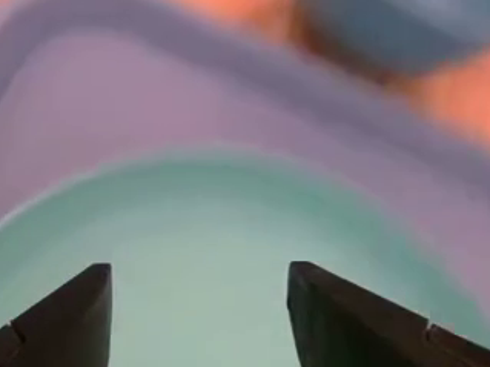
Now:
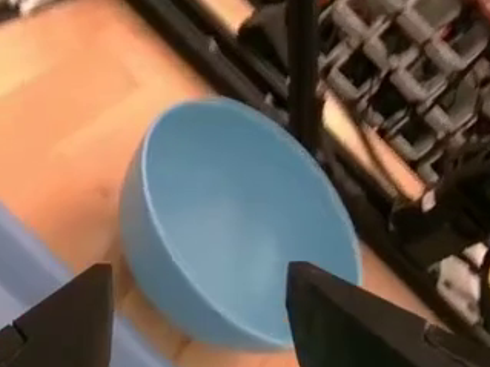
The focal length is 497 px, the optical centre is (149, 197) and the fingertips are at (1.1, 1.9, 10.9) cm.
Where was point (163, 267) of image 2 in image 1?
[361, 3]
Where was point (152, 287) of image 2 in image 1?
[346, 26]
